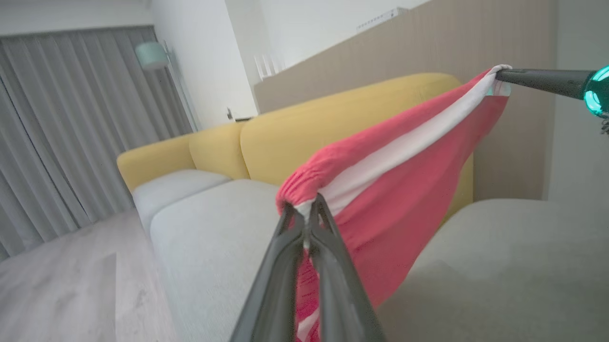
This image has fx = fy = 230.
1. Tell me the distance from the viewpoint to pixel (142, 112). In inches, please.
108.7
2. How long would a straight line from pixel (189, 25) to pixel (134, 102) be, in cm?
130.0
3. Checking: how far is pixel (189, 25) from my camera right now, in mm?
1997
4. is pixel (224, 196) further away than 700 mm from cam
Yes.
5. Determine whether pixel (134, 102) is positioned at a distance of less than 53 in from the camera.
No.
